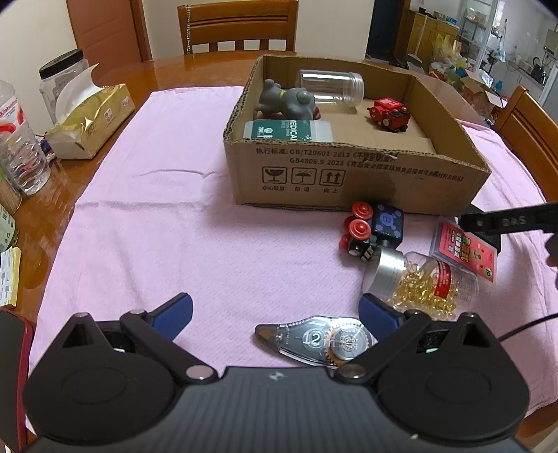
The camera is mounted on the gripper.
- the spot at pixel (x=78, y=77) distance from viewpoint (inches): 9.5
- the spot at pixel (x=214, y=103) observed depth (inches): 14.1
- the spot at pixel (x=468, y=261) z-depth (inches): 8.2
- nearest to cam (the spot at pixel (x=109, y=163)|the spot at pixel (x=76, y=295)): spot at pixel (x=76, y=295)
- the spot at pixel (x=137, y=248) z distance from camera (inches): 8.5
